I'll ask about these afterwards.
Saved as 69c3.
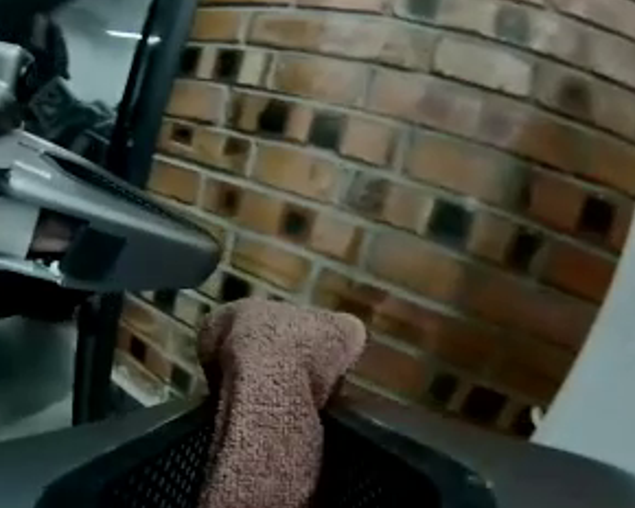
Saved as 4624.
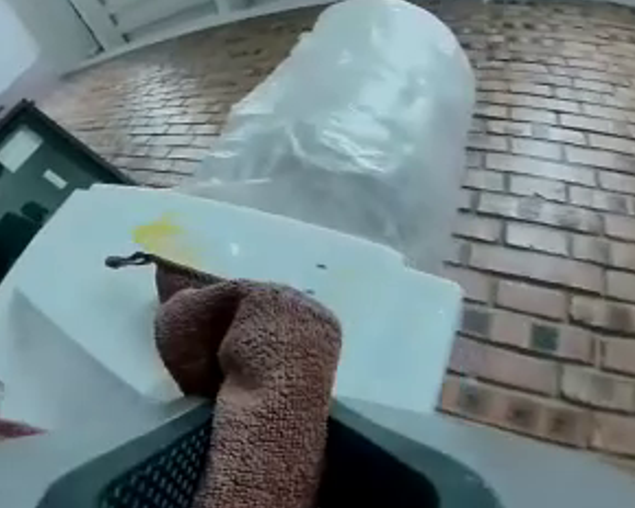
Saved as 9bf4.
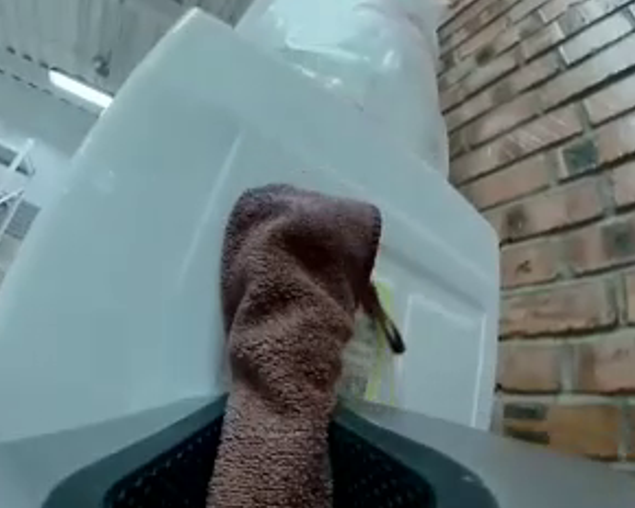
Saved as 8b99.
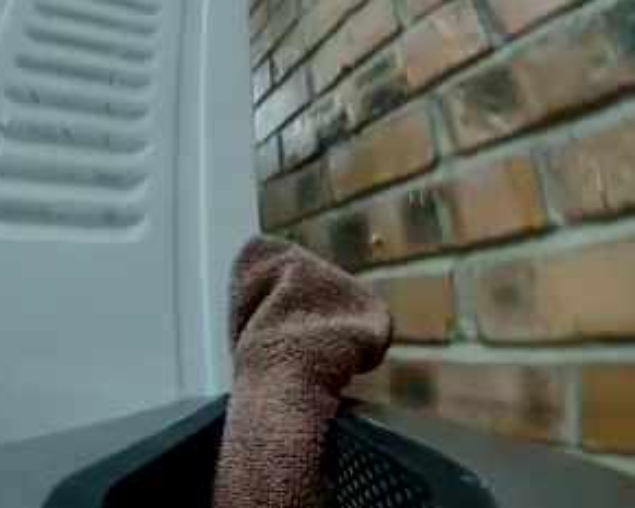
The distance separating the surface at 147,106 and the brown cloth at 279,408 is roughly 11 centimetres.
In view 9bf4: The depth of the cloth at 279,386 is 9 centimetres.
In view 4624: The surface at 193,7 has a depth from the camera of 211 centimetres.
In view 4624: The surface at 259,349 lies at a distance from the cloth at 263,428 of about 2 centimetres.
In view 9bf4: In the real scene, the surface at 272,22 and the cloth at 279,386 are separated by 33 centimetres, point to point.
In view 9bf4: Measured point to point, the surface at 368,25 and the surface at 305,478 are 33 centimetres apart.
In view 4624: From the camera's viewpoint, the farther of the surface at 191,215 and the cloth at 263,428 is the surface at 191,215.
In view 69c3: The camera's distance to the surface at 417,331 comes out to 38 centimetres.
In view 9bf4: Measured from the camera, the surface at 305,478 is 8 centimetres away.
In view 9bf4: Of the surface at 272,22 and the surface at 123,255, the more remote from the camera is the surface at 272,22.
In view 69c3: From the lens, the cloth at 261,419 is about 8 centimetres away.
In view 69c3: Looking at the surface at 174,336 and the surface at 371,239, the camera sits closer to the surface at 371,239.
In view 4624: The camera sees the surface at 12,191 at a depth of 55 centimetres.
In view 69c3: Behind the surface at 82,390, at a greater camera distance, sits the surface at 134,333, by 20 centimetres.
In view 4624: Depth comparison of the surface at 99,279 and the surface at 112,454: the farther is the surface at 99,279.
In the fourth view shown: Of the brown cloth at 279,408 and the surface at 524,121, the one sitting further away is the surface at 524,121.
